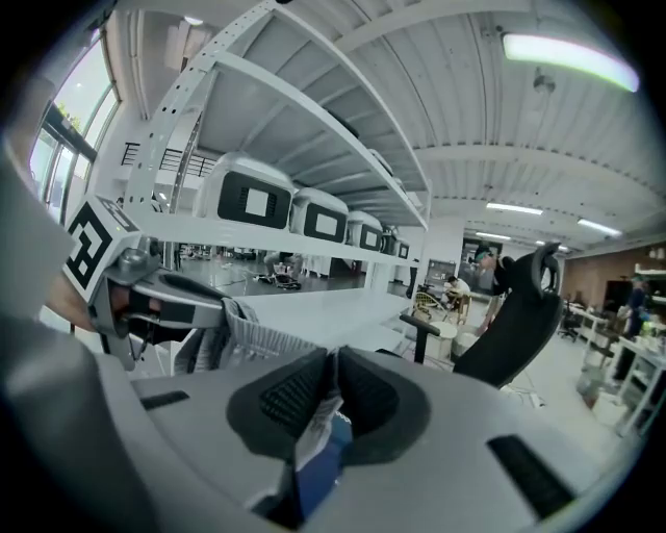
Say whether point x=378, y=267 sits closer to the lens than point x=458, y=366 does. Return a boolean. False
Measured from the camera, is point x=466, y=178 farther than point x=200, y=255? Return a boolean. False
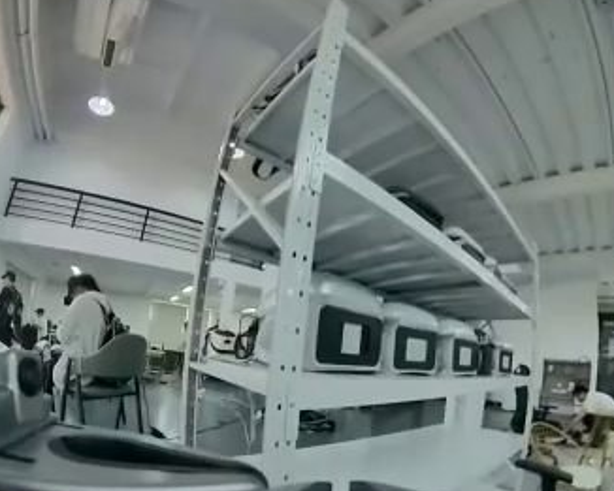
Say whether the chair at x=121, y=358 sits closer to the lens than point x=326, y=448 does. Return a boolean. False
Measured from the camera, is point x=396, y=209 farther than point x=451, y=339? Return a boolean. False
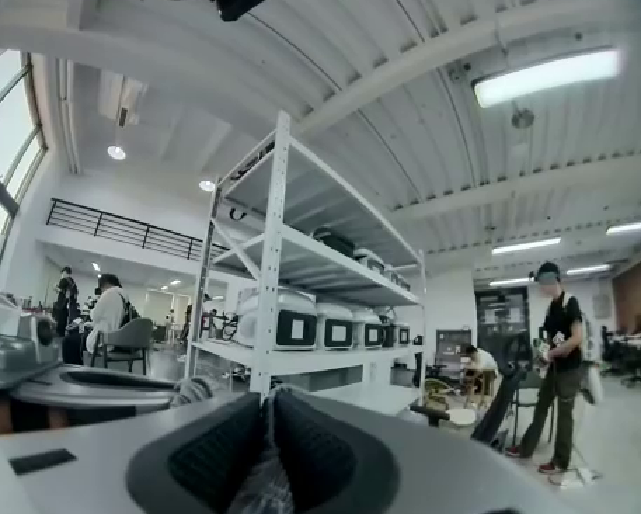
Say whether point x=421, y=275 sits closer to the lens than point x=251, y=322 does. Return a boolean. False
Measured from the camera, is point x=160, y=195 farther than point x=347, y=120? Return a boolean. True
